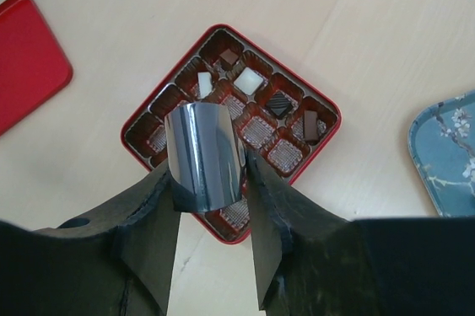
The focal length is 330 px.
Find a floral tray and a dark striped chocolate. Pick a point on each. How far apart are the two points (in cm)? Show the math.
Floral tray: pixel (453, 156), depth: about 35.6 cm
Dark striped chocolate: pixel (280, 105), depth: about 38.7 cm
Gap across the image: about 19.1 cm
Depth gap = 38.7 - 35.6 = 3.1 cm
Straight-line distance = sqrt(gap across the image^2 + depth gap^2) = sqrt(19.1^2 + 3.1^2) = 19.3 cm
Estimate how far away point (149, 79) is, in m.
0.449
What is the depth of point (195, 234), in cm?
39.3
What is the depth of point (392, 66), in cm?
39.4
